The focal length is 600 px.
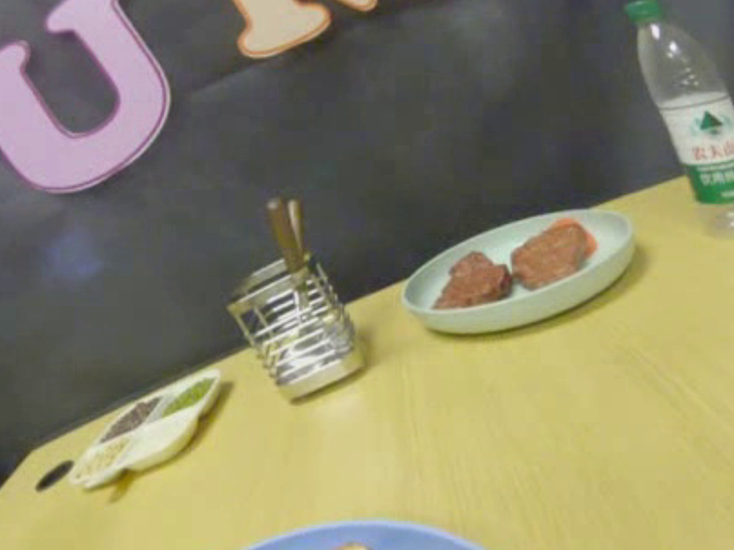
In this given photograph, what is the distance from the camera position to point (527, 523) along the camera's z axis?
22.3cm

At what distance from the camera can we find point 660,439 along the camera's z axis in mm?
238

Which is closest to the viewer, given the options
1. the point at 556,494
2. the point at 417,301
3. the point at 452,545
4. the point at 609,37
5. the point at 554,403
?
the point at 452,545

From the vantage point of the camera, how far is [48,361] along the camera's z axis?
2.661ft

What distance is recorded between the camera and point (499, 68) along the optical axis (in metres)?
0.732

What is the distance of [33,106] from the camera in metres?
0.752

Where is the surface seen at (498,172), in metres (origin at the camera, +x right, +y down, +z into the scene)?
(0.167, -0.161, 0.765)

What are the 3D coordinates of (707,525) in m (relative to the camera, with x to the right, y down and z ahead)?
(0.129, 0.097, 0.177)

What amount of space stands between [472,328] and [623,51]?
565mm

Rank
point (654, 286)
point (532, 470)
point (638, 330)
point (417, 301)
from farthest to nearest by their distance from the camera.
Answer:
point (417, 301), point (654, 286), point (638, 330), point (532, 470)

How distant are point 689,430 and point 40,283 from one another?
84.1cm

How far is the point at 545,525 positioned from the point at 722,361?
144 mm

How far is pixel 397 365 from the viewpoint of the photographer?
45.5 cm

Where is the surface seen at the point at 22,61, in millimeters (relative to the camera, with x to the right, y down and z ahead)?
(-488, -407, 735)

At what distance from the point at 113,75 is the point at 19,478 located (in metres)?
0.654

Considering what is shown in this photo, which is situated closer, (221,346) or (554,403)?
(554,403)

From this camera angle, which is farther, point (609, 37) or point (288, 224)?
point (609, 37)

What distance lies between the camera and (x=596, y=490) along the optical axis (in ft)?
0.737

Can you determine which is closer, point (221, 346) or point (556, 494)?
point (556, 494)

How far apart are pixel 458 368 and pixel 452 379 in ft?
0.050

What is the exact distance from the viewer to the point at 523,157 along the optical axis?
0.758 metres

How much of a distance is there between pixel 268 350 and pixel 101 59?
58.3 cm

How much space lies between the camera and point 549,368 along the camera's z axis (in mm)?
346
